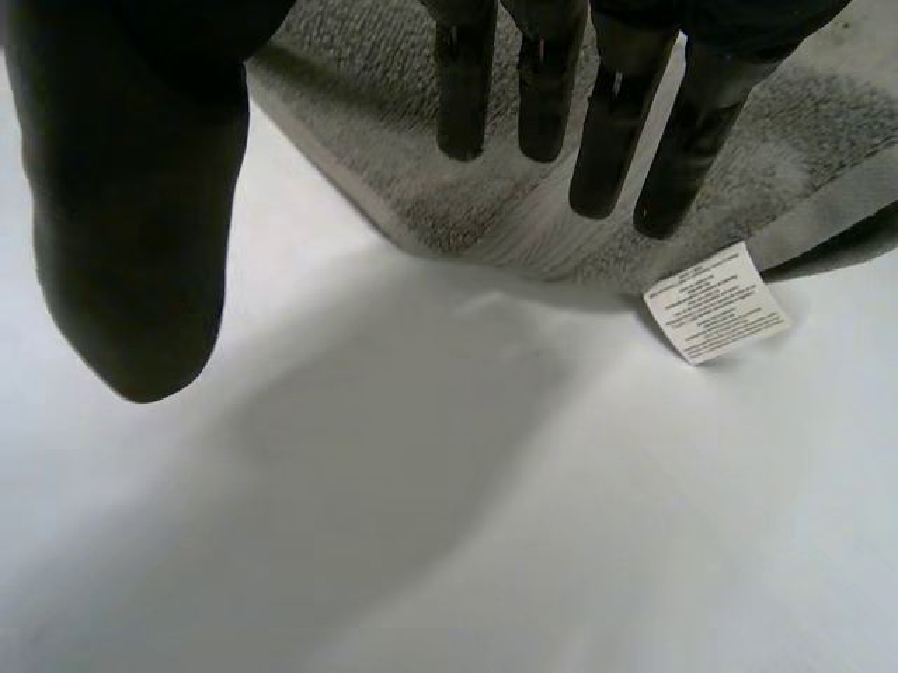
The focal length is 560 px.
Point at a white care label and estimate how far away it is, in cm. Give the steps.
Position in the image: (724, 321)
Edge pixels: (694, 265), (736, 348)
Apparent size = sqrt((736 - 694)^2 + (348 - 265)^2) = 93 px
Actual size ≈ 4.7 cm
Distance from the camera = focal length * actual size / apparent size = 560 * 4.7 / 93 = 28.3 cm
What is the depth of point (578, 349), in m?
0.26
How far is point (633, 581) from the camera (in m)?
0.22
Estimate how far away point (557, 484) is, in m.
0.23
